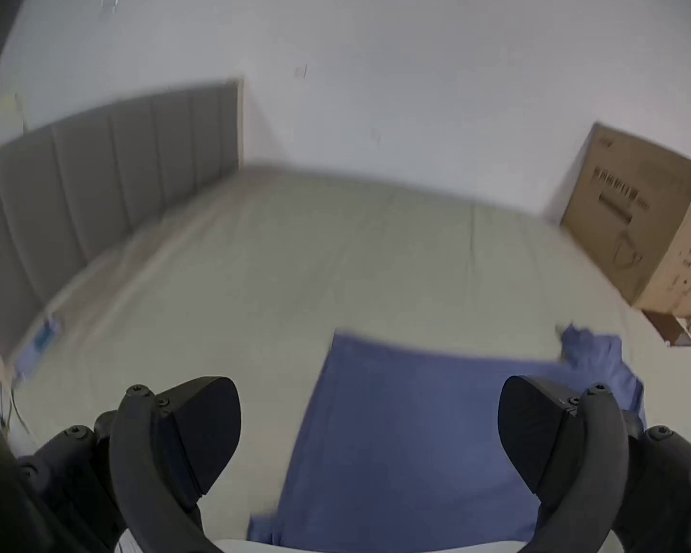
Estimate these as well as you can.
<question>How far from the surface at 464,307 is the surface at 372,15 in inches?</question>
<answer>Around 40.7 in.</answer>
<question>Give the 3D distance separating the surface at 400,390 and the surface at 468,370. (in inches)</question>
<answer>It's about 4.7 in.</answer>
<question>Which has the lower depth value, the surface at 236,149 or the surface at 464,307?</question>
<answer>The surface at 464,307, I think.</answer>
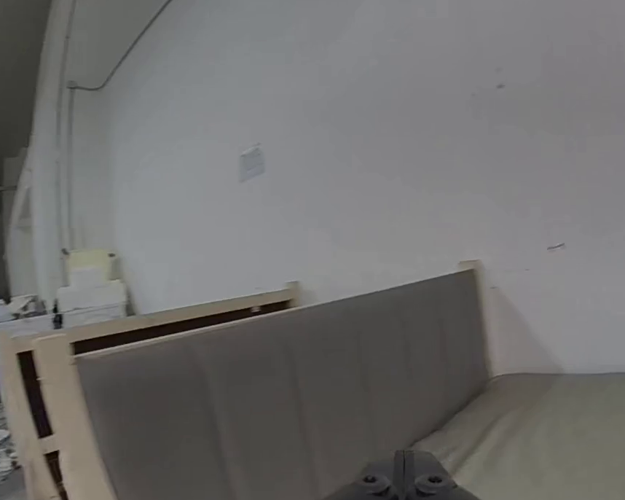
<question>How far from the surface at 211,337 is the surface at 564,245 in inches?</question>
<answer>Around 40.4 in.</answer>
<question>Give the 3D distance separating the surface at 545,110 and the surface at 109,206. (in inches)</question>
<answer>It's about 153.0 in.</answer>
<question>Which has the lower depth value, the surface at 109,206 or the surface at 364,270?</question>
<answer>The surface at 364,270, I think.</answer>
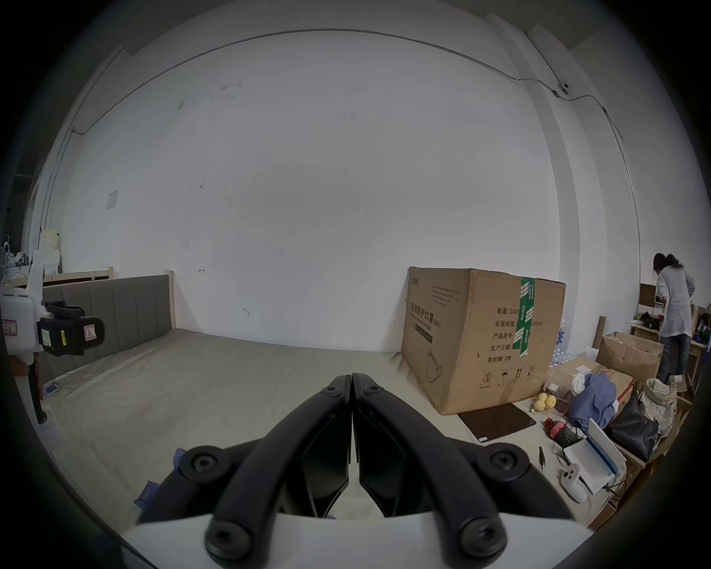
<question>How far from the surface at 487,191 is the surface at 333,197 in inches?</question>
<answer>Around 39.4 in.</answer>
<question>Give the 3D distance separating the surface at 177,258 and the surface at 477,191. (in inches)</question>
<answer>It's about 79.4 in.</answer>
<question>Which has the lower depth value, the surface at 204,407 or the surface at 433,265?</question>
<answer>The surface at 204,407, I think.</answer>
